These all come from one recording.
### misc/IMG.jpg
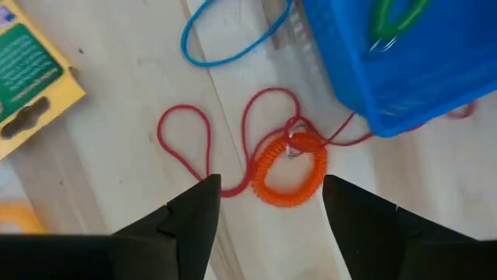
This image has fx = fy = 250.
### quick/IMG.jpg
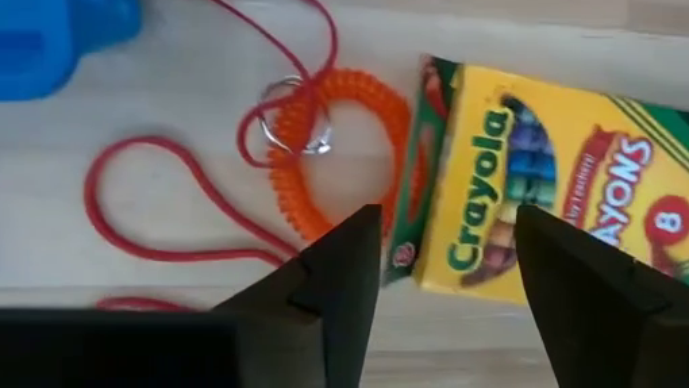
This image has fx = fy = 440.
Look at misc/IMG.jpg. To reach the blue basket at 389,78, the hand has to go right.
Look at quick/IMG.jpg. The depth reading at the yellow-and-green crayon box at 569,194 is 5.4 in.
